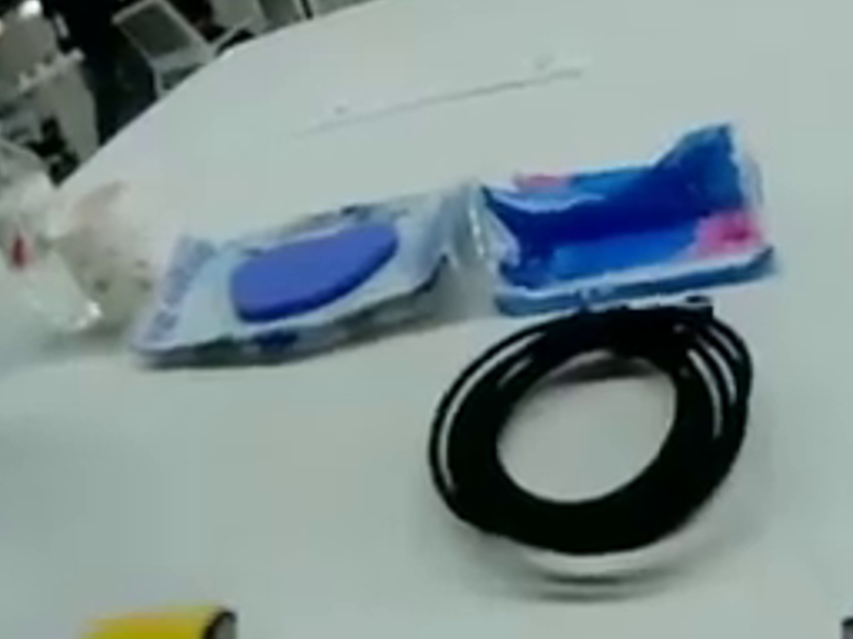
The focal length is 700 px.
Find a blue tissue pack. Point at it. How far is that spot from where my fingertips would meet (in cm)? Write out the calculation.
Where the fingertips would meet: at (587, 601), depth ≈ 12.8 cm
Blue tissue pack: at (601, 237), depth ≈ 33.7 cm
Forward = object depth − fingertip depth = 33.7 − 12.8 = 20.9 cm
Right of the fingertips ≈ 2.3 cm
Down from the fingertips ≈ -9.4 cm
Total distance = √(forward² + right² + down²) = √(20.9² + 2.3² + (-9.4)²) = 23.0 cm
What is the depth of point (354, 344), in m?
0.337
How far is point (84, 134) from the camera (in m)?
3.733
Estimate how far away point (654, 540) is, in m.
0.211
